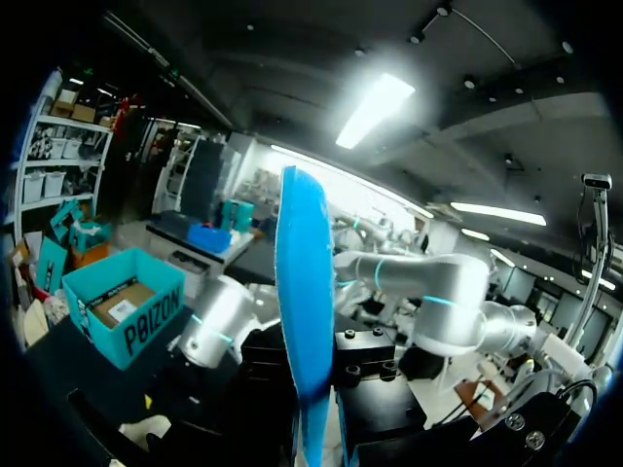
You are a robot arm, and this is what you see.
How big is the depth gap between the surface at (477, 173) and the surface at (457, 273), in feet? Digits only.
7.8
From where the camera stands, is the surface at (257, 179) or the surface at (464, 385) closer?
surface at (464, 385)
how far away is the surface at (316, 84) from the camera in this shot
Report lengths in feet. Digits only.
8.1
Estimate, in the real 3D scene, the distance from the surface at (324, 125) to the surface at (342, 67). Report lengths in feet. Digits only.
6.6
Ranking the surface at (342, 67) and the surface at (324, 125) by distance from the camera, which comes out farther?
surface at (324, 125)
